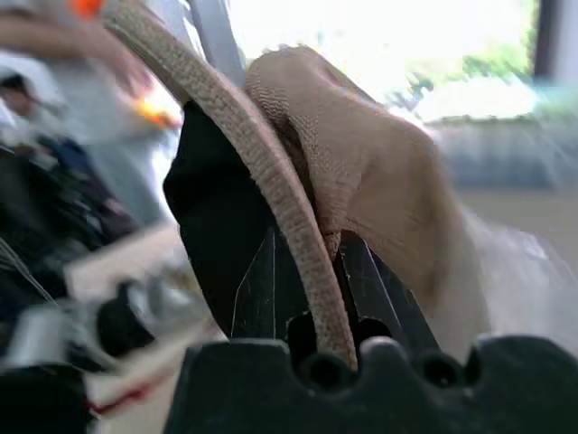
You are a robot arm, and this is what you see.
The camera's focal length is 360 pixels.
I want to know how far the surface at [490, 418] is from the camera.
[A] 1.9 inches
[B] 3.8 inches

[A]

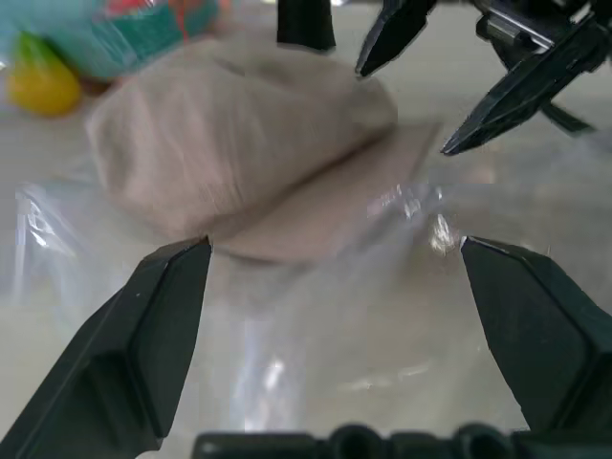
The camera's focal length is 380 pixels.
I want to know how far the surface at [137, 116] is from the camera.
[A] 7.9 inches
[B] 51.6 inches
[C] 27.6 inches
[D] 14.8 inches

[A]

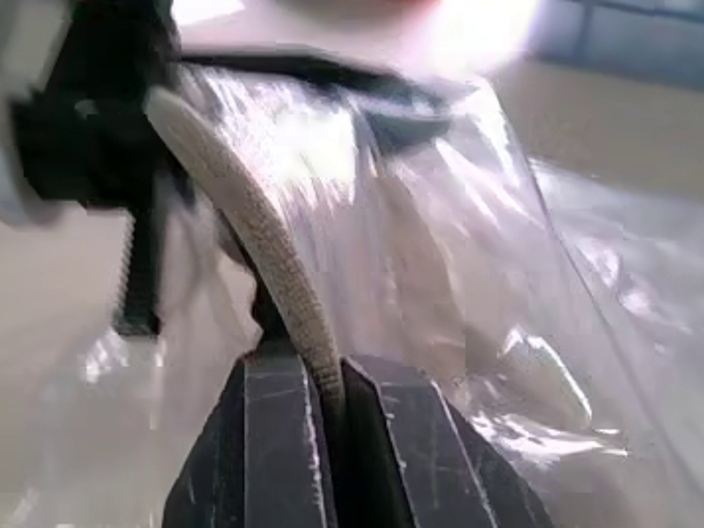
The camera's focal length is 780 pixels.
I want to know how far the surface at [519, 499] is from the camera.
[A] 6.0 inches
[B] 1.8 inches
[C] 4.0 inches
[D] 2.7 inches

[D]

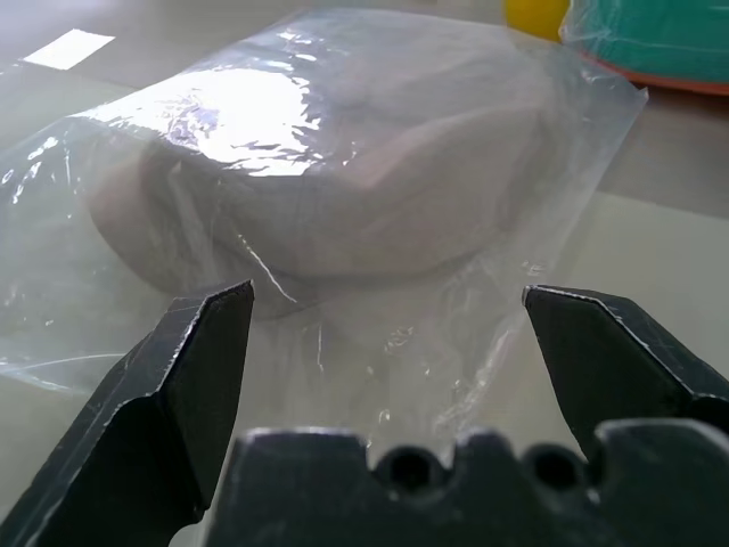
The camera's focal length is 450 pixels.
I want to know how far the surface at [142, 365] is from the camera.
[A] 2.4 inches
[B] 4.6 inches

[A]

